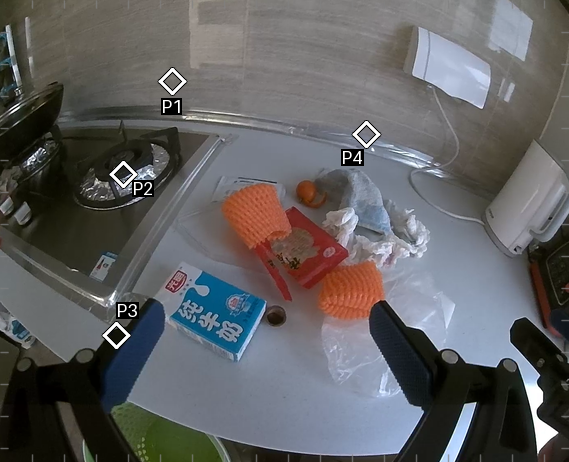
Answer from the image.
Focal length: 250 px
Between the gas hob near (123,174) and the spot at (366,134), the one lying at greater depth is the spot at (366,134).
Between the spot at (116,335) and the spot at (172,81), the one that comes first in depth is the spot at (116,335).
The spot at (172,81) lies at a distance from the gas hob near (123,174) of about 12.2 inches.
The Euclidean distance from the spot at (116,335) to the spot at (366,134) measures 23.3 inches.
